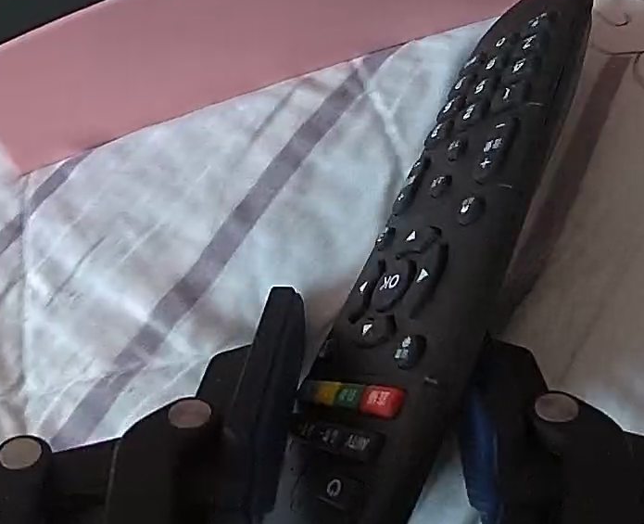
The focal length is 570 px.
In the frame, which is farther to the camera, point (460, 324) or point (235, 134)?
point (235, 134)

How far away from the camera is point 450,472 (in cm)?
10.7

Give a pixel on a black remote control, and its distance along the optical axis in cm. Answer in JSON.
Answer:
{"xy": [454, 231], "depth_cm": 10.3}

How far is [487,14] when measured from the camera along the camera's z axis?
16.4cm

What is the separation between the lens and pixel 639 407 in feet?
0.35

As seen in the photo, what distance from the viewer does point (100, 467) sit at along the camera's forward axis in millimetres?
80

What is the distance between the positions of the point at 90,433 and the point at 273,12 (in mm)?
117

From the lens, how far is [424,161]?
0.394ft

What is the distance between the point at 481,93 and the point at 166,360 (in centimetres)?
9.4

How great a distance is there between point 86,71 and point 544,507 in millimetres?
146

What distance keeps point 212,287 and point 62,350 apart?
4.2 cm

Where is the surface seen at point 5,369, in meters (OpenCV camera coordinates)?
(-0.081, 0.031, 0.130)

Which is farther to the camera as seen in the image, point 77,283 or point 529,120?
point 77,283

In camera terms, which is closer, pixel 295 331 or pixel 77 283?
pixel 295 331

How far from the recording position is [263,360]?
0.10m

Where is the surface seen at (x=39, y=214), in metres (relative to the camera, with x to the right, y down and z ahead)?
(-0.083, -0.011, 0.153)

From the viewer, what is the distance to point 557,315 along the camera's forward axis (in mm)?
119

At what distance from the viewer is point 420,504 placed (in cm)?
10.5

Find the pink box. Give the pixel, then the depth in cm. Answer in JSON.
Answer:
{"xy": [340, 8], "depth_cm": 14.8}
